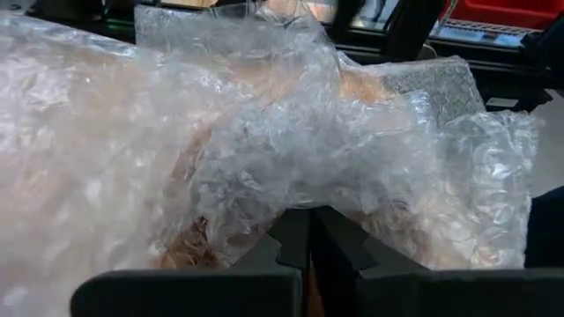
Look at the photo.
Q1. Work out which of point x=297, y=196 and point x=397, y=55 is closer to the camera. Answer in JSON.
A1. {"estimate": "point x=297, y=196"}

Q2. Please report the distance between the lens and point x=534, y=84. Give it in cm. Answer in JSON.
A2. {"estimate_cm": 37.2}

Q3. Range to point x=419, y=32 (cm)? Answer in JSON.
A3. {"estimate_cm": 30.6}

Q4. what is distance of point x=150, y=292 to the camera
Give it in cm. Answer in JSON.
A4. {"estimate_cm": 3.5}

